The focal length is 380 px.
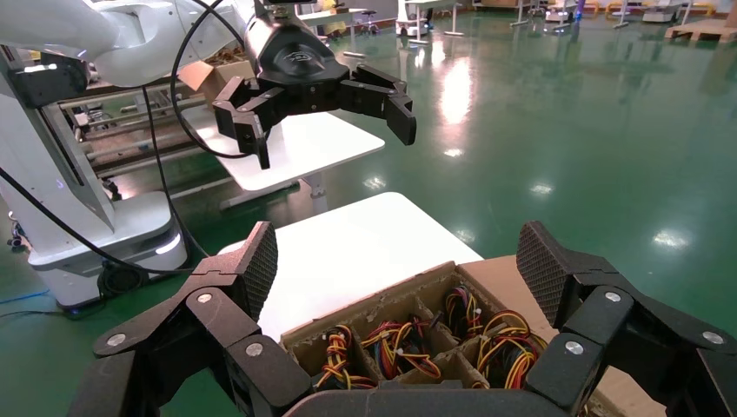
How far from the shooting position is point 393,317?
0.486 metres

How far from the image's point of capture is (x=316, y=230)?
103.3 centimetres

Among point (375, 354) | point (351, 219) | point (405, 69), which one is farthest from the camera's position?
point (405, 69)

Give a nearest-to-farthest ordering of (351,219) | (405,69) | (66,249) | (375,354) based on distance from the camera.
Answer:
(375,354), (351,219), (66,249), (405,69)

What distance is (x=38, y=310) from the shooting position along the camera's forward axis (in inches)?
65.07

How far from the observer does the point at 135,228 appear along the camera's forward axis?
1701mm

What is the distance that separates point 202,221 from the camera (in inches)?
85.55

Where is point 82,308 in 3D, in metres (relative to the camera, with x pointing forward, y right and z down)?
(1.650, -1.267, 0.423)

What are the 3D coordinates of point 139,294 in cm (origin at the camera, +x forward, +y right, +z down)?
(170.3, -104.8, 37.3)

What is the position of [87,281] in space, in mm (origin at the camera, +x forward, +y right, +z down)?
(1612, -1219, 298)

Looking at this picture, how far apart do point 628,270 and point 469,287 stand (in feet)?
4.884

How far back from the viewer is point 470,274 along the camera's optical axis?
0.503 m

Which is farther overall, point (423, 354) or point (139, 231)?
point (139, 231)

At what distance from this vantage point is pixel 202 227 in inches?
83.93

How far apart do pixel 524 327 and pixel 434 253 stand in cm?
51.8

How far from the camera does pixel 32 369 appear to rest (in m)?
1.404

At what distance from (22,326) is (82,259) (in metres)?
0.400

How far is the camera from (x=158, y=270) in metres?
1.755

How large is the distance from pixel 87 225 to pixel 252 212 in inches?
33.69

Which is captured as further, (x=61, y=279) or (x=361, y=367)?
(x=61, y=279)

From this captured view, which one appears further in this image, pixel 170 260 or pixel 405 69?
pixel 405 69

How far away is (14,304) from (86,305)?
35.3 centimetres

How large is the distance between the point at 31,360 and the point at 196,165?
60.53 inches
